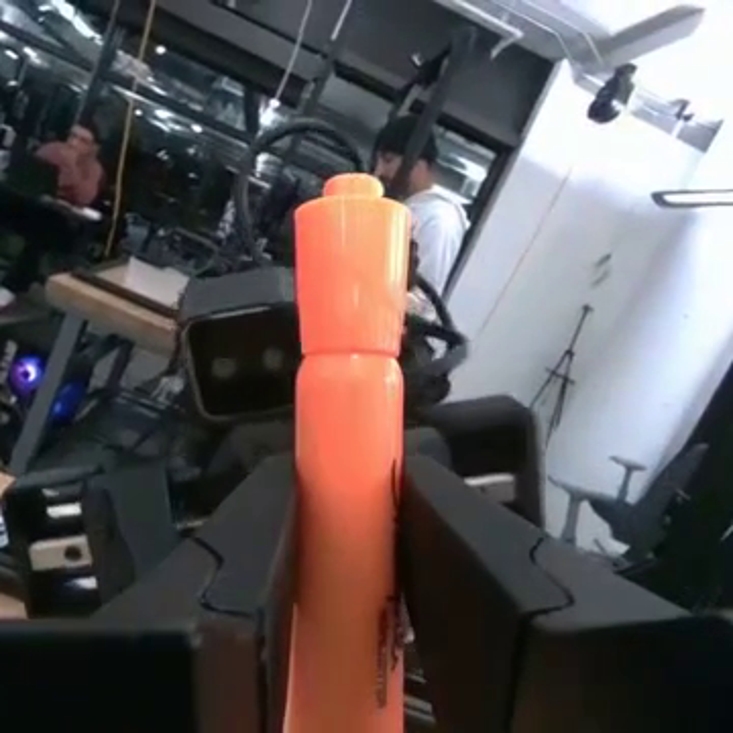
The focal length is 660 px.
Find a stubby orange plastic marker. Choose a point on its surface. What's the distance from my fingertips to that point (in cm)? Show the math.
Where the fingertips would meet: pixel (350, 488), depth ≈ 11.0 cm
Stubby orange plastic marker: pixel (351, 224), depth ≈ 9.8 cm
Ahead = object depth - fingertip depth = 9.8 - 11.0 = -1.2 cm
Right of the fingertips ≈ -0.1 cm
Down from the fingertips ≈ -4.1 cm
Total distance = sqrt(ahead^2 + right^2 + down^2) = sqrt((-1.2)^2 + (-0.1)^2 + (-4.1)^2) = 4.3 cm
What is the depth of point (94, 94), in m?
4.184
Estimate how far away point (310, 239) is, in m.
0.100
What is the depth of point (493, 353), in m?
4.411
